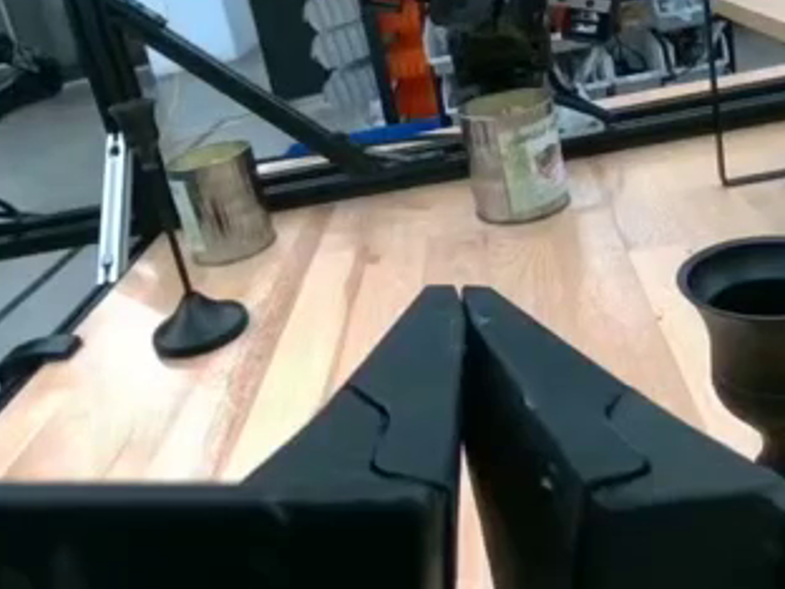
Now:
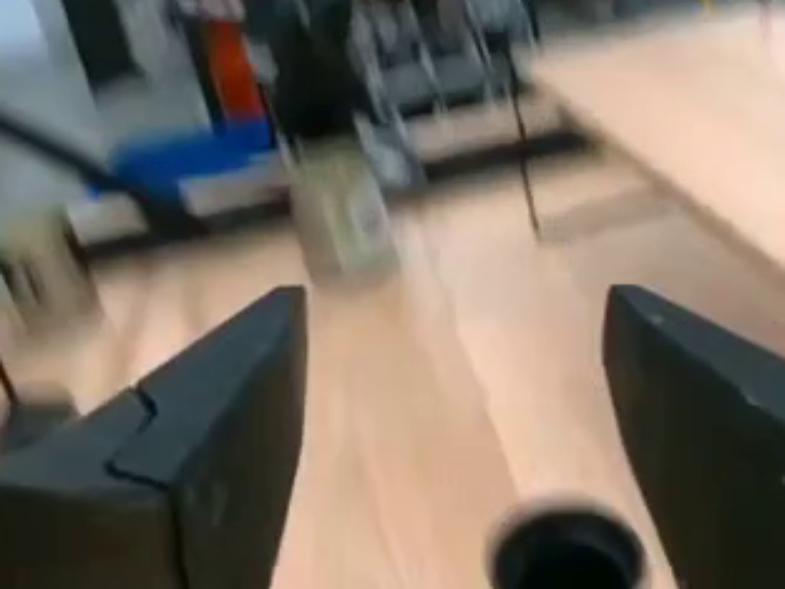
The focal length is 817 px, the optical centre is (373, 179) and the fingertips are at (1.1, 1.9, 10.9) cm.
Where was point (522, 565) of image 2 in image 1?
[721, 283]
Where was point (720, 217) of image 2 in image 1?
out of view
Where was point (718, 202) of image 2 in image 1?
out of view
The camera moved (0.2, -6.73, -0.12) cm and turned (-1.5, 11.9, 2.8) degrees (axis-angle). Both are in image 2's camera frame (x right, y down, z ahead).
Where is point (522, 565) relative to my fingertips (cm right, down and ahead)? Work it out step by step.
Same point in image 1: (721, 283)
Lens distortion: small
With the camera's turn undone = (721, 283) rotated by (1.5, -11.9, -2.8) degrees = (538, 243)
Disparity in y = 243 - 565 = -322 px
Pixels from centre = 243 - 179 = 64 px
Depth = (focal length · move down - pixels from centre · move ahead) / disparity = (817 · (-6.73) - 64 · (-0.12)) / (-322) = (-5498.41 - (-7.68)) / (-322) = -5490.73 / (-322) = 17.1 cm
Right of the camera = (x - centre x) · depth / focal length = (522 - 373) · 17.1 / 817 = 3.1 cm
Down from the camera = (y - centre y) · depth / focal length = (565 - 179) · 17.1 / 817 = 8.1 cm
Offset = (right, down, depth) - fingertips = (3.1, 8.1, 17.1) - (1.1, 1.9, 10.9) = (2.0, 6.2, 6.2) cm
If I closed now, would that point be between the fingertips? no
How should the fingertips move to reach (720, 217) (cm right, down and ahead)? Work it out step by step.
Same point in image 1: out of view, so can't triangulate
Depth by eye ≈ 32.8 cm
Right of the camera = (x - centre x) · depth / focal length = (720 - 373) · 32.8 / 817 = 13.9 cm
Down from the camera = (y - centre y) · depth / focal length = (217 - 179) · 32.8 / 817 = 1.5 cm
Offset = (right, down, depth) - fingertips = (13.9, 1.5, 32.8) - (1.1, 1.9, 10.9) = (12.8, -0.4, 21.9) cm
If I closed now, would that point be between the fingertips? no
